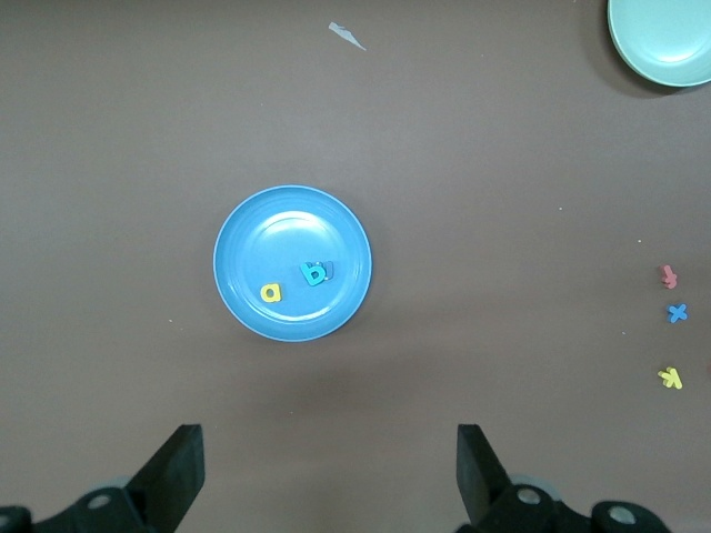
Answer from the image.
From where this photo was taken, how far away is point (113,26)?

0.524 metres

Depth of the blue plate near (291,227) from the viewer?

0.550 metres

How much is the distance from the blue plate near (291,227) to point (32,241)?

0.332 metres

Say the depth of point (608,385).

0.602 metres

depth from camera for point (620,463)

0.615 metres

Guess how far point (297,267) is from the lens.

0.555 metres

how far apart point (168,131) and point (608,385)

0.684 metres

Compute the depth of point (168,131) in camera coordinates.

0.539 metres

